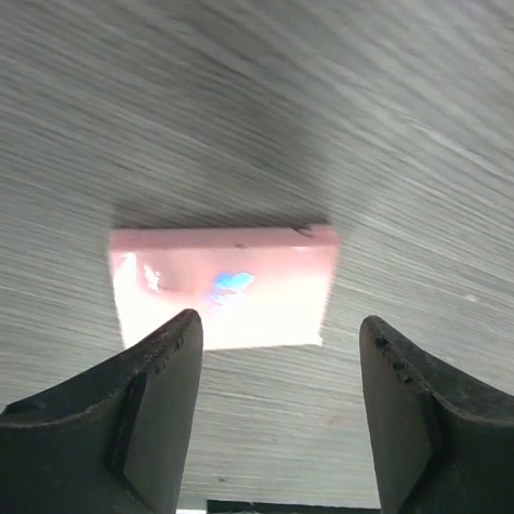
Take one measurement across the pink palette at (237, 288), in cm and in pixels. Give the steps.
Actual size ≈ 7.4 cm
Edges: (114, 291), (330, 286)
Size in pixels = √((330 - 114)² + (291 - 286)²) = 216 px
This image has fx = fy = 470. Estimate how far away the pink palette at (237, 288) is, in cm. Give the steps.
Distance = focal length × actual size / size in pixels = 470 × 7.4 / 216 = 16.1 cm
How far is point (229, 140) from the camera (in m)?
0.14
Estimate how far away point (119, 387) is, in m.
0.08
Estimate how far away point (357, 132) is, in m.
0.14
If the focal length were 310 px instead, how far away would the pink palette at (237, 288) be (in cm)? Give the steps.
Distance = focal length × actual size / size in pixels = 310 × 7.4 / 216 = 10.6 cm
